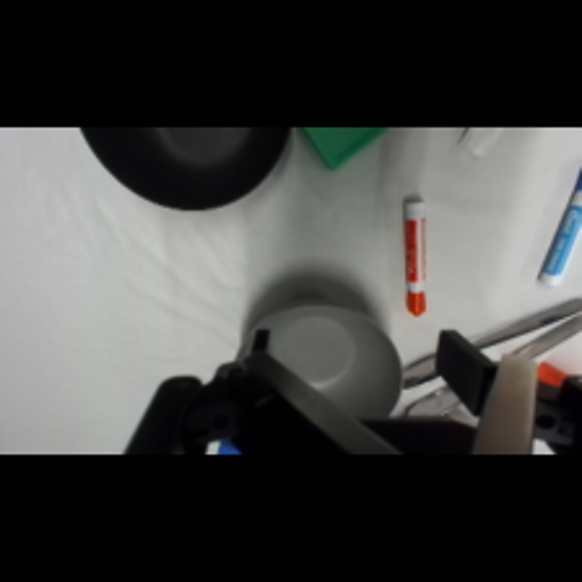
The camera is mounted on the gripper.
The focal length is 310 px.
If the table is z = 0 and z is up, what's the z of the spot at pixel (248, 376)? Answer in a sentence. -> It's 0.254 metres up.
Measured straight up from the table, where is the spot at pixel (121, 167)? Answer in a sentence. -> Its height is 0.046 metres.
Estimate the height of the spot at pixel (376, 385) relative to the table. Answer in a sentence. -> It's 0.033 metres up.
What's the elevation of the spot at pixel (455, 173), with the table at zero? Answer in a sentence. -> It's 0.000 metres up.
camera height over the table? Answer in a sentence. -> It's 0.339 metres up.
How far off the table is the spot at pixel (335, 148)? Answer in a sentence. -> It's 0.050 metres up.
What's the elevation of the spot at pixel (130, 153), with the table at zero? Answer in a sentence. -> Its height is 0.028 metres.
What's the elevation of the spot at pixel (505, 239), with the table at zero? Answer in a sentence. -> Its height is 0.000 metres.
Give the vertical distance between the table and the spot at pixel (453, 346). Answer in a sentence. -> It's 0.221 metres up.
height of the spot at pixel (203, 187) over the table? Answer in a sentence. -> Its height is 0.024 metres.
